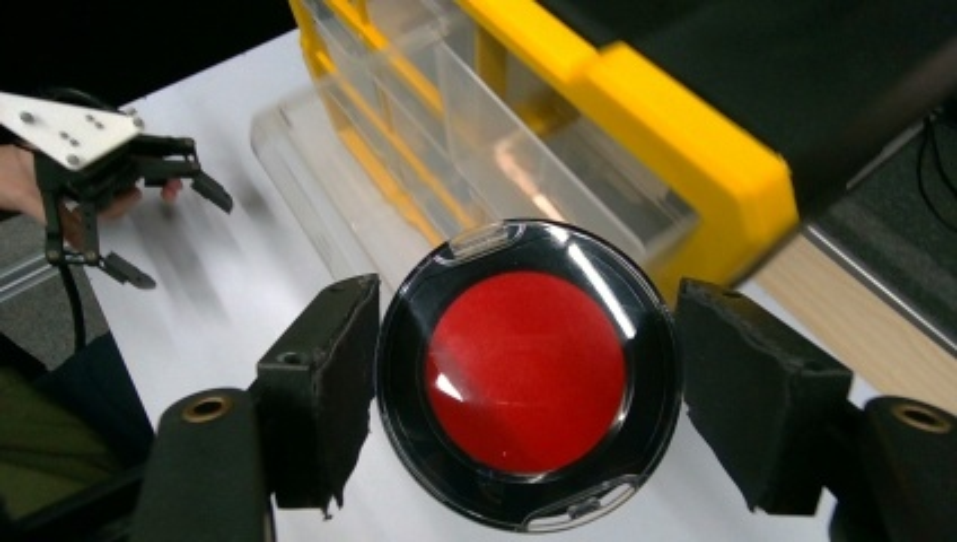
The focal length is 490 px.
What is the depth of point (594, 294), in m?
0.086
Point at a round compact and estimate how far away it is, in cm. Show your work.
Pixel: (529, 371)
Edges: (378, 376), (678, 376)
Size in the image = 678 - 378 = 300 px
Actual size ~ 5.1 cm
Depth = focal length * actual size / size in the image = 490 * 5.1 / 300 = 8.3 cm
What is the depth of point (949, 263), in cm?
100.8
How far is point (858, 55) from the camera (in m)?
0.149
